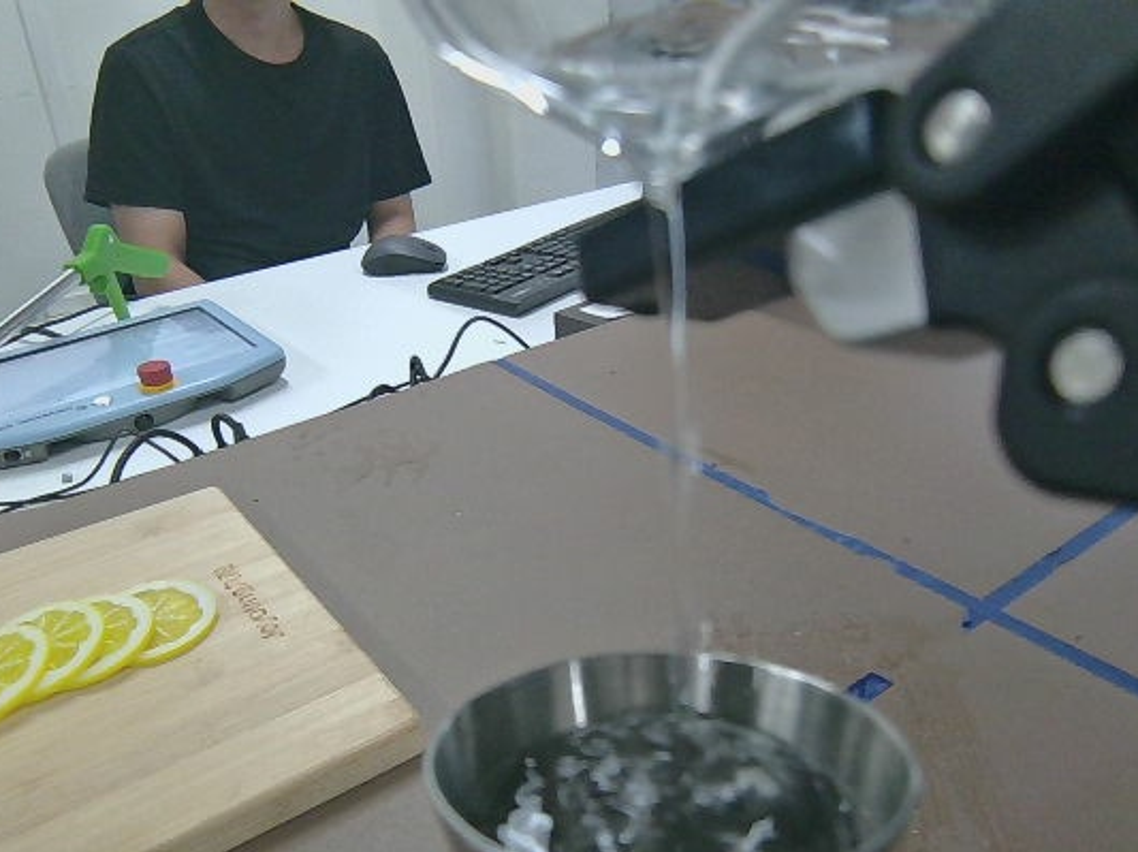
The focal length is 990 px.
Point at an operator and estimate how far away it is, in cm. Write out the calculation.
Position in the image: (257, 129)
Endpoints: (87, 154), (413, 128)
Apparent span = sqrt((413 - 87)^2 + (154 - 128)^2) = 327 px
True span ≈ 49.4 cm
Distance from the camera = focal length * true span / apparent span = 990 * 49.4 / 327 = 149.6 cm
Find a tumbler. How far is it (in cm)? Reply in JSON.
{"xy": [694, 52], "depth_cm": 9.5}
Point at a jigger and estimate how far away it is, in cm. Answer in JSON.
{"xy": [673, 844], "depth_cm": 11.5}
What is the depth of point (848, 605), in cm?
45.3
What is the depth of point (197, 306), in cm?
107.1
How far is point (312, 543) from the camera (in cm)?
52.0
